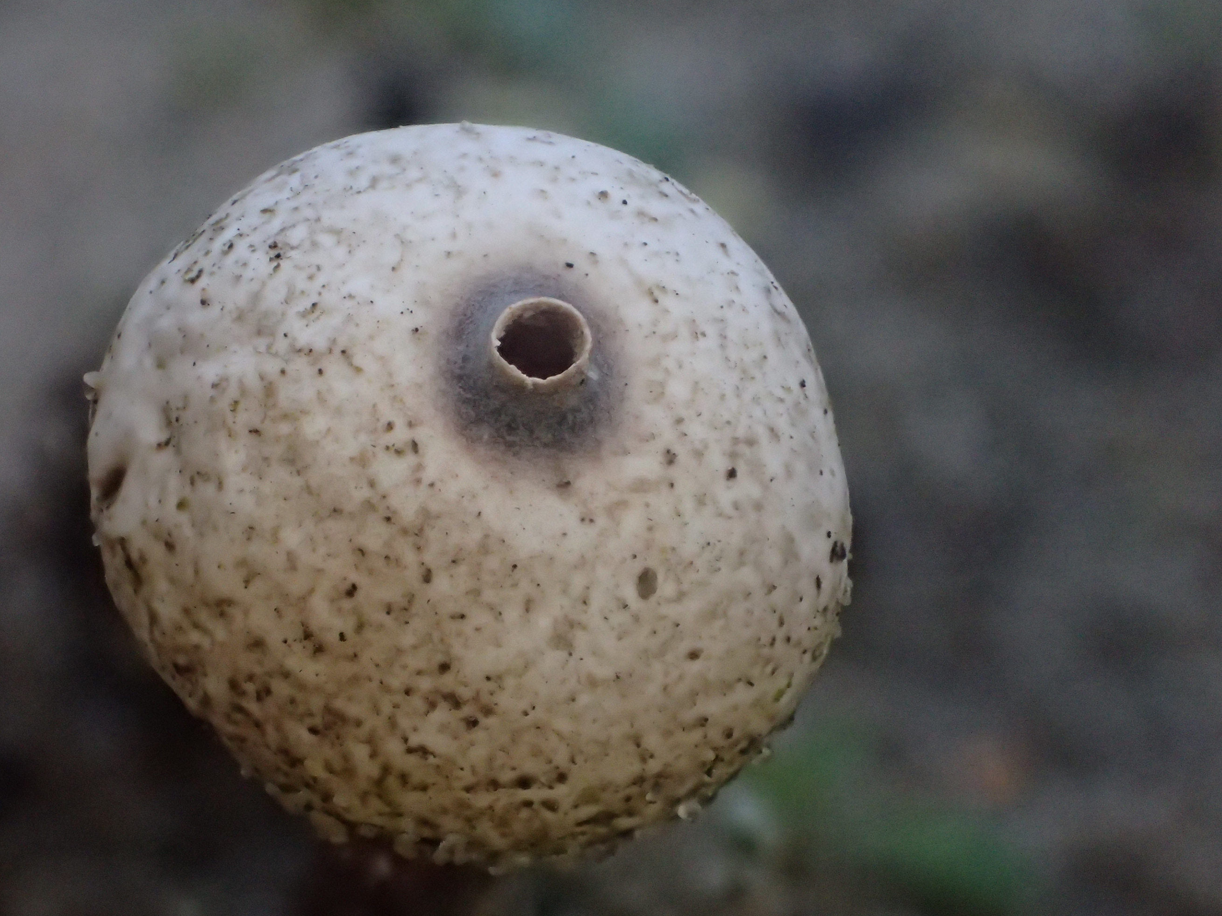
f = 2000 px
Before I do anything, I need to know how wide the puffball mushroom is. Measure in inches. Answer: ~0.4 inches.
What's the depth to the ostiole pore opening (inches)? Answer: ~1.0 inches.
